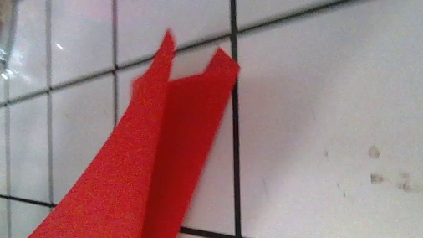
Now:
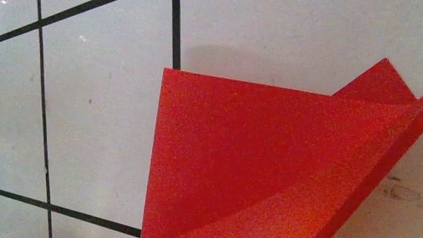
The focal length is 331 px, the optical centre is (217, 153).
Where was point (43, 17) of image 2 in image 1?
[118, 64]
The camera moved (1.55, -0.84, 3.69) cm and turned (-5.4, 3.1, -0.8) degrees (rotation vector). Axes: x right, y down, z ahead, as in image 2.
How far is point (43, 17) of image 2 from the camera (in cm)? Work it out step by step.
Match in image 1: (118, 64)
Lens distortion: small
Without the rotation = (118, 64) rotated by (5.4, -3.1, 0.8) degrees = (96, 26)
Shift in x = 96 - 43 = 53 px
Pixels from centre = 96 - 217 = -121 px
Depth = (focal length · move right - pixels from centre · move ahead) / shift = (331 · 1.55 - (-121) · 3.69) / 53 = (513.05 - (-446.49)) / 53 = 959.54 / 53 = 18.1 cm
